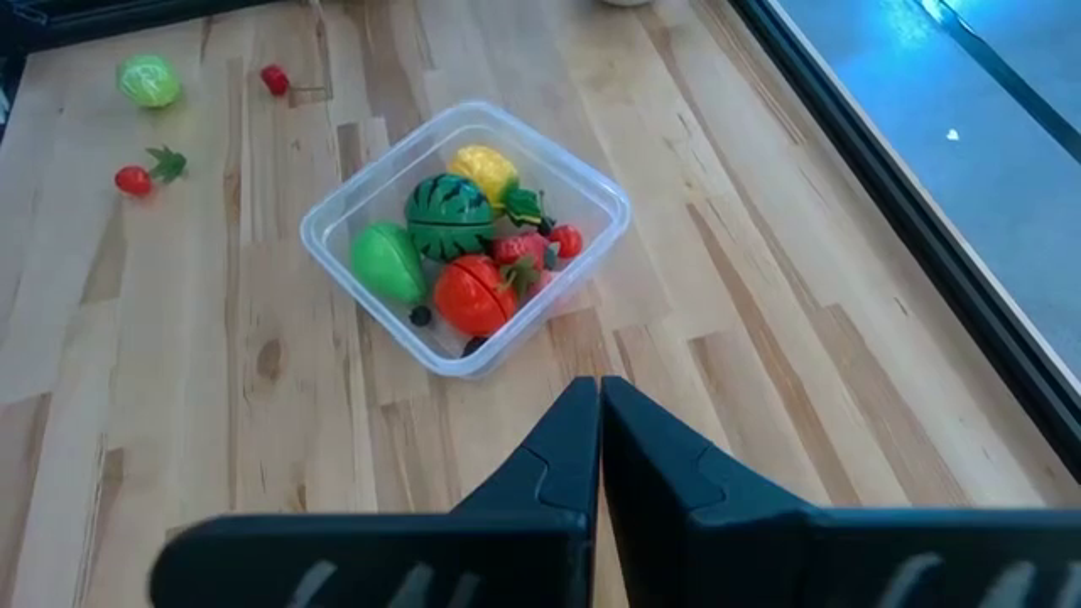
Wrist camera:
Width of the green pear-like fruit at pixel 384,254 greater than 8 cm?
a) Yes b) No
b) No
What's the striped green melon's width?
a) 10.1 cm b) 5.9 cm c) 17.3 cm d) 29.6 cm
b) 5.9 cm
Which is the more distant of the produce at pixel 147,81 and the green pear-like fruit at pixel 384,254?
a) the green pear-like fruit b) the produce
b) the produce
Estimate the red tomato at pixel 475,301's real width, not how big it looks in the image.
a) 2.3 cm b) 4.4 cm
b) 4.4 cm
